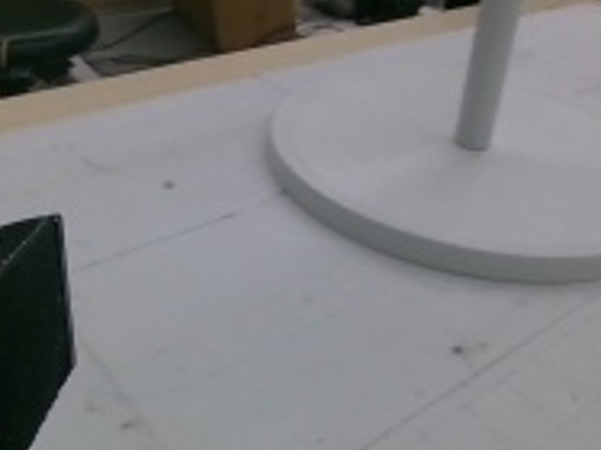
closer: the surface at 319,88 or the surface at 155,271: the surface at 155,271
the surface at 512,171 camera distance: 34.2 centimetres
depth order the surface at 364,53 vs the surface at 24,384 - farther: the surface at 364,53
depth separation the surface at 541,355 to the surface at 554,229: 5.0 centimetres
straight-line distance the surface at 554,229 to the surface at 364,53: 26.1 centimetres
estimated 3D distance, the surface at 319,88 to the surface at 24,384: 34.2 centimetres
